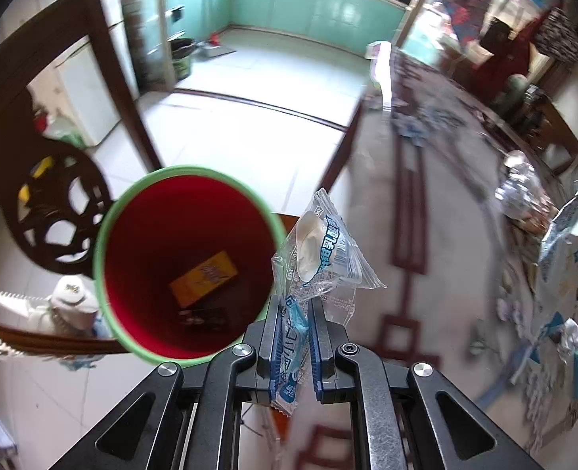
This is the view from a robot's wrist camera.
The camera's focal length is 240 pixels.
At what distance from the camera does the surface at (135, 111) appear, in cm? Return JSON. Answer: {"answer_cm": 28.3}
At what distance from the camera does the surface at (460, 317) appear, in cm? Return JSON. Answer: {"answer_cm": 18.6}
At what distance from the camera does the surface at (126, 252) appear, in cm? Return JSON. Answer: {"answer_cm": 28.5}
At what distance from the camera does the surface at (176, 166) appear, in cm? Return JSON. Answer: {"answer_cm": 28.4}
